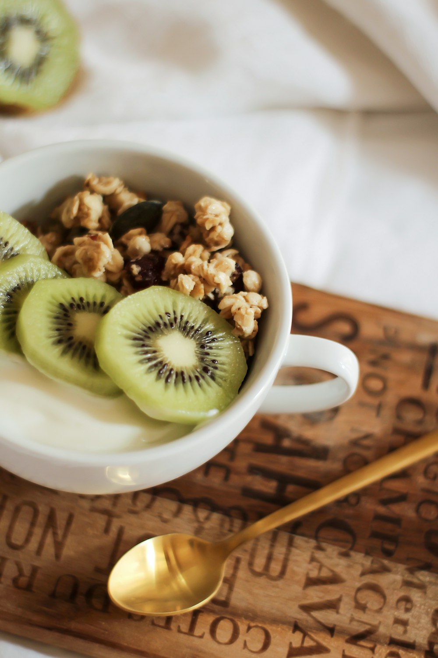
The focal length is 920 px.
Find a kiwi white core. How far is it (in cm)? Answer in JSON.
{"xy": [22, 45], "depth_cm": 35.4}
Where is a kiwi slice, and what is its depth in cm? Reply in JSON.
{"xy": [171, 355], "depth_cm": 26.6}
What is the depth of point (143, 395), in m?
0.25
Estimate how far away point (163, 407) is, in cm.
25.0
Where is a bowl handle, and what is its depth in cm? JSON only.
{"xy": [319, 390], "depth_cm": 28.4}
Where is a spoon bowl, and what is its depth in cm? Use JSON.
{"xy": [167, 575], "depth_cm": 28.7}
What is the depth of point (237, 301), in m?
0.27
